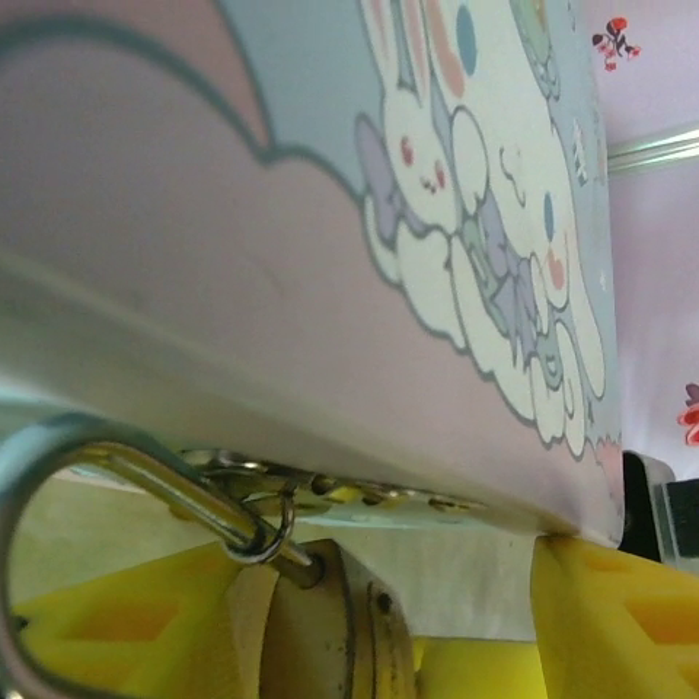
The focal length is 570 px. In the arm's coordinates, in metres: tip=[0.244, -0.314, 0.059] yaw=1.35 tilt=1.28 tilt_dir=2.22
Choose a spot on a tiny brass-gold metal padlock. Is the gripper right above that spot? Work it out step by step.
Tiny brass-gold metal padlock: pixel (340, 635)
Spot straight below the gripper: (197, 524)
Offset right in the picture ≈ -0.006 m, ignoring height (the point only appears right of the landing spot because of the viewpoint)
Offset up in the picture ≈ -0.017 m
Picture right, in the arm's axes = (cos(yaw), sin(yaw)) = (cos(1.35), sin(1.35)) = (0.219, 0.976)
Picture up, in the arm's axes = (-sin(yaw), cos(yaw)) = (-0.976, 0.219)
Move = offset right × picture right + offset up × picture up = -0.006 × (0.219, 0.976) + (-0.017) × (-0.976, 0.219) = (0.015, -0.010) m
New position = tip + move = (0.244, -0.314) + (0.015, -0.010) = (0.259, -0.324) m
Length of the move = √(0.015² + (-0.010)²) = 0.018 m
Lined up (within 0.02 m)? 0.018 < 0.02, so yes
